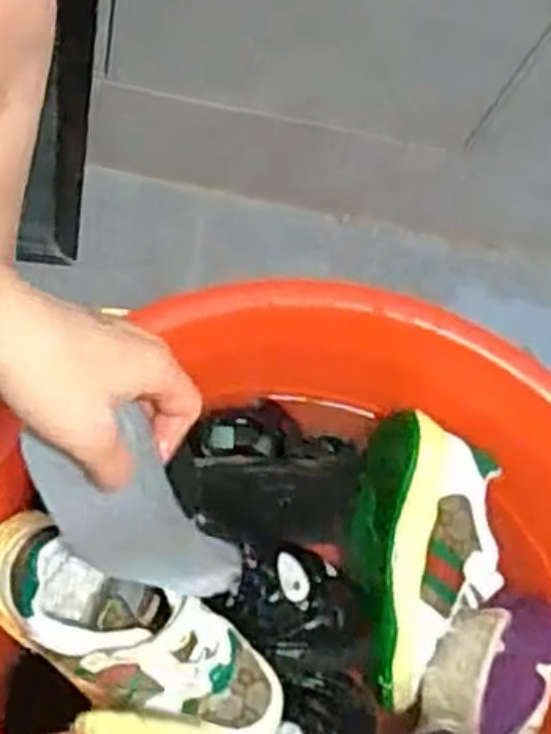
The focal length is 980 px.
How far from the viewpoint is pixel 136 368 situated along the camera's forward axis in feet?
1.382

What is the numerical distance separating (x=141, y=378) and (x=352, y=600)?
35.4cm

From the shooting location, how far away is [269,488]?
0.716 m

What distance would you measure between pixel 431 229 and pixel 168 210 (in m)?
0.242

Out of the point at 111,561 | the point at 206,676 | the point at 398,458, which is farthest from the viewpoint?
the point at 398,458

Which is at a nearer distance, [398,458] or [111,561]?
[111,561]

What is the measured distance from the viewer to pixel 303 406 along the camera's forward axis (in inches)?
30.94

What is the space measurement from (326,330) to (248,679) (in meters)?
0.247

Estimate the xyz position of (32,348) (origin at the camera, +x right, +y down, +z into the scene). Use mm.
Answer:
(-98, -8, 389)

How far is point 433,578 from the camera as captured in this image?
0.733 metres

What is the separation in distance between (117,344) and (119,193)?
52.4 cm

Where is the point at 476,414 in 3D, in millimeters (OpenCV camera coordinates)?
(142, 33, 754)

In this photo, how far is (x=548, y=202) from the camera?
0.886m

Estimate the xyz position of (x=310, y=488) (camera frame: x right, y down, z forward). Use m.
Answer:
(0.022, 0.086, 0.721)

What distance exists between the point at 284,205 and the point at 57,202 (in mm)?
255

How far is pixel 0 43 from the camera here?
1.472 ft

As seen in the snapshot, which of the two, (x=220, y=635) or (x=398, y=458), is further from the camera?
(x=398, y=458)

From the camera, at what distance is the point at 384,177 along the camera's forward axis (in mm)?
875

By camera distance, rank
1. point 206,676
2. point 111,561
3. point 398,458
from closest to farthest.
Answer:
point 111,561
point 206,676
point 398,458

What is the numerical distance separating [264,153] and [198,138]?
5.9 cm

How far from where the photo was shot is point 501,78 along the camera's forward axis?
29.22 inches

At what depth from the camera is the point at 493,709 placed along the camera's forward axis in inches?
27.66
